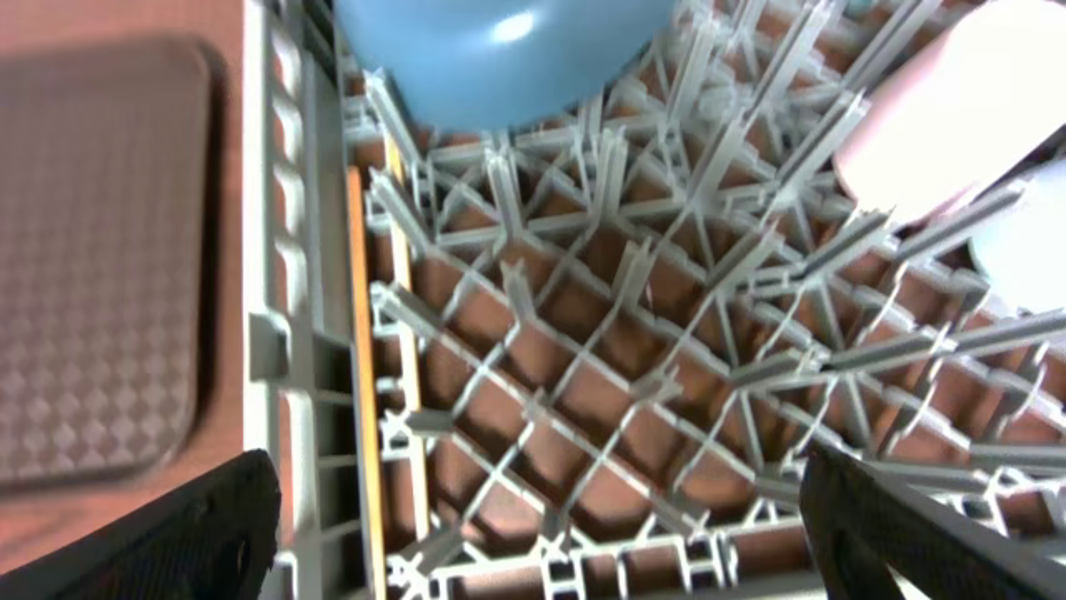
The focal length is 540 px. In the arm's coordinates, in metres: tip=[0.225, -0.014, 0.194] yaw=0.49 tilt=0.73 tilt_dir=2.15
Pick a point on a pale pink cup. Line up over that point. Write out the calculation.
Pale pink cup: at (968, 109)
Where the gripper would land: (558, 475)
Gap right in the image ≈ 0.177 m
Gap up in the image ≈ 0.149 m
Image right, in the arm's axes = (cos(yaw), sin(yaw)) = (cos(0.49), sin(0.49)) = (0.882, 0.471)
Image up, in the arm's axes = (-sin(yaw), cos(yaw)) = (-0.471, 0.882)
Move = gap right × image right + gap up × image up = 0.177 × (0.882, 0.471) + 0.149 × (-0.471, 0.882) = (0.086, 0.215) m
Goal = tip + move = (0.225, -0.014) + (0.086, 0.215) = (0.311, 0.201) m
Length of the move = √(0.086² + 0.215²) = 0.232 m
Already lined up (within 0.02 m)? 0.232 ≥ 0.02, so no
